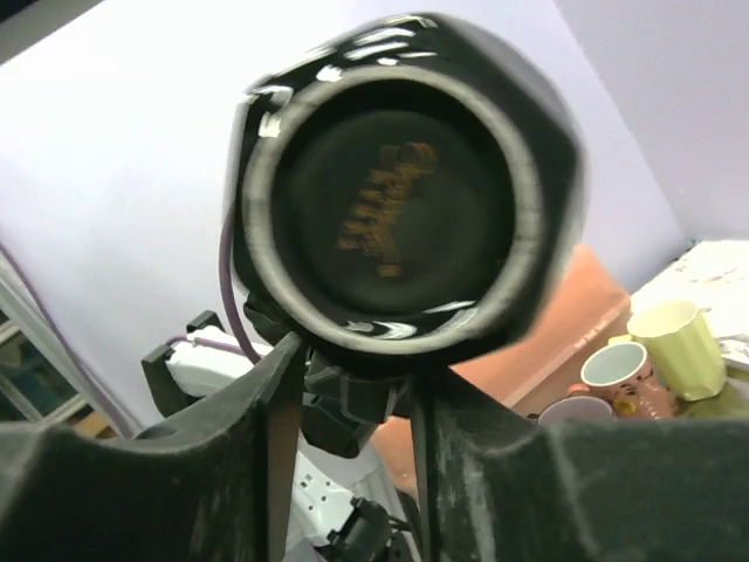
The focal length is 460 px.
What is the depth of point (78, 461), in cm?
4.1
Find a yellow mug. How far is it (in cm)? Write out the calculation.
Position in the image: (672, 328)
Edges: (656, 368), (708, 330)
Apparent size = sqrt((708 - 656)^2 + (368 - 330)^2) = 64 px
Physical size ≈ 7.1 cm
Distance from the camera = focal length * physical size / apparent size = 460 * 7.1 / 64 = 51.0 cm
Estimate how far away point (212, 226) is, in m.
0.777
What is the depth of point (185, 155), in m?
0.756
